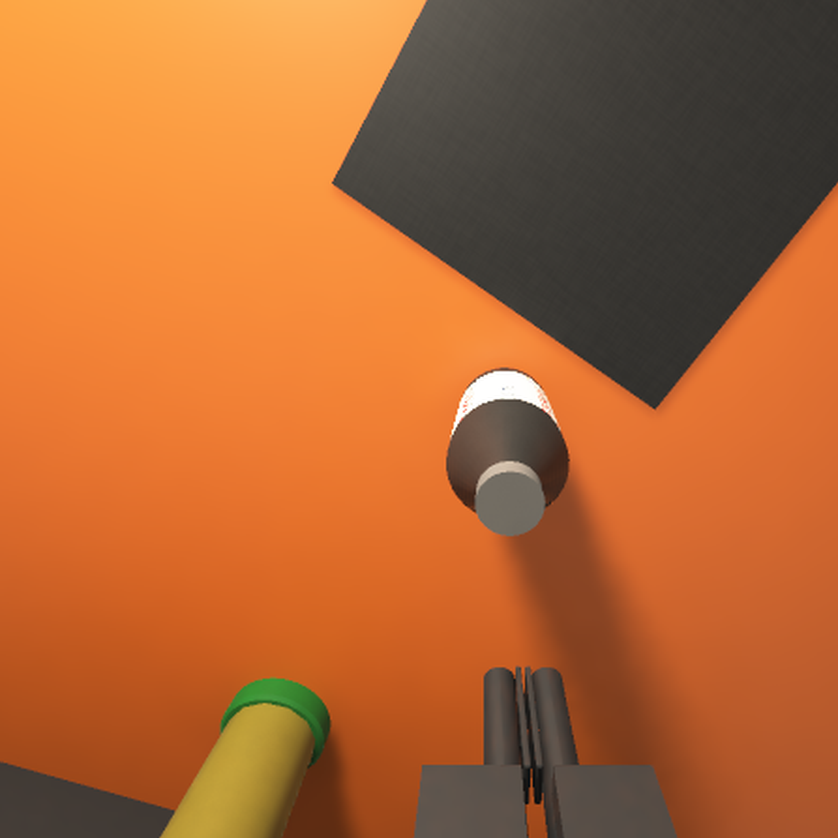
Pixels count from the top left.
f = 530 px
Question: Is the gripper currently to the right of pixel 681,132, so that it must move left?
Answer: No.

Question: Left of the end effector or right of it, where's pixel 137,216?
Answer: Left.

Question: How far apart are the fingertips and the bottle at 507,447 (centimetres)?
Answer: About 13.2 centimetres.

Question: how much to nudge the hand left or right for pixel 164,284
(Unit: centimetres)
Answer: Left 22.4 centimetres.

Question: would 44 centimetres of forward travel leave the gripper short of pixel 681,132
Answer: No.

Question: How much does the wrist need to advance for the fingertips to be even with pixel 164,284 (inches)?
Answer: About 10.8 inches.

